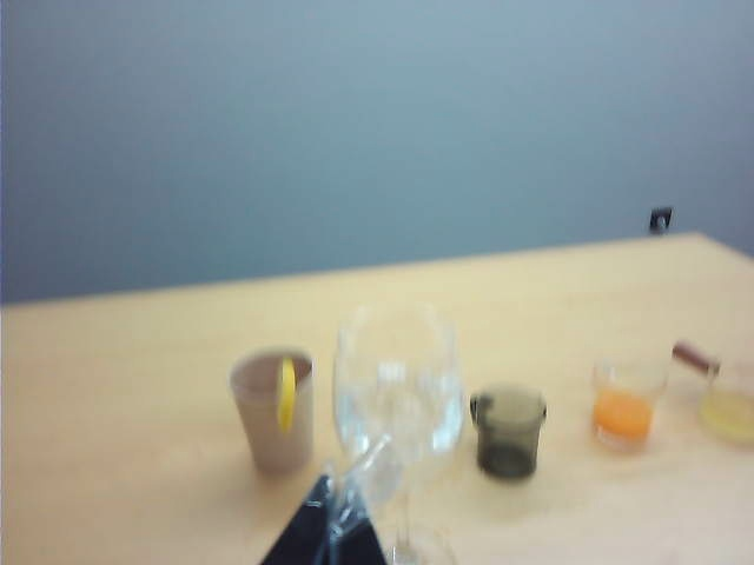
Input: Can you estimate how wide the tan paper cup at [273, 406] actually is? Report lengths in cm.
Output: roughly 6.0 cm
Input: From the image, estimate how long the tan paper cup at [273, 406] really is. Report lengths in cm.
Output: roughly 10.7 cm
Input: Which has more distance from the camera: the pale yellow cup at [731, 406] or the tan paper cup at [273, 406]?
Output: the pale yellow cup
